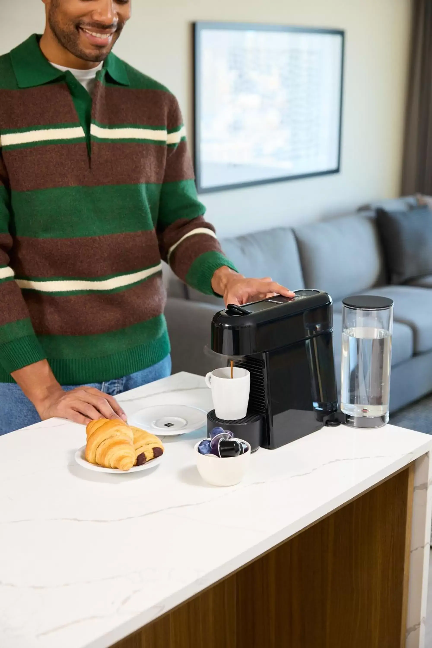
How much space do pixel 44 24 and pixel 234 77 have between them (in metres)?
1.21

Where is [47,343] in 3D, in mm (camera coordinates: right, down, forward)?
(-397, 46, 1741)

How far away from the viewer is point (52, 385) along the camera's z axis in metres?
1.60

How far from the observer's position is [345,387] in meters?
1.48

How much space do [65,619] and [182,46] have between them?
3.14 m

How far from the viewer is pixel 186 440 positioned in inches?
54.7

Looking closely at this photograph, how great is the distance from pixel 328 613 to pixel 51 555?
0.70 meters

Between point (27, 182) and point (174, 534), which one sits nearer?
point (174, 534)

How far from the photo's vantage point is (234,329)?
1286 millimetres

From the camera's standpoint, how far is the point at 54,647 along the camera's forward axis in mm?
832

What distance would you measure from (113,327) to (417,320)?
7.71 ft

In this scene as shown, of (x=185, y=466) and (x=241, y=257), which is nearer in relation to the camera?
(x=185, y=466)

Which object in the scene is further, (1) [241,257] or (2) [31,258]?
(1) [241,257]

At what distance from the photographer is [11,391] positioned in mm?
1743

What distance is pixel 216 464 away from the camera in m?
1.17

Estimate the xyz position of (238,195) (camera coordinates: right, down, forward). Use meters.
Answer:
(0.12, -0.70, 4.02)

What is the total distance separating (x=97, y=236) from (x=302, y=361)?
59cm

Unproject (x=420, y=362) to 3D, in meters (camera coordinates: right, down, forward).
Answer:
(1.05, 0.20, 3.79)

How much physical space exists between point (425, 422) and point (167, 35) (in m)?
2.22

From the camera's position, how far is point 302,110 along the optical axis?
14.2 ft

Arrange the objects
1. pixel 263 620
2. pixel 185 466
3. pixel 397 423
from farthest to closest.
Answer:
pixel 397 423 > pixel 263 620 > pixel 185 466

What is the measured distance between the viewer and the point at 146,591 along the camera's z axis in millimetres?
931

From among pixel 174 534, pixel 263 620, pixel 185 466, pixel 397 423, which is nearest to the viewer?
pixel 174 534
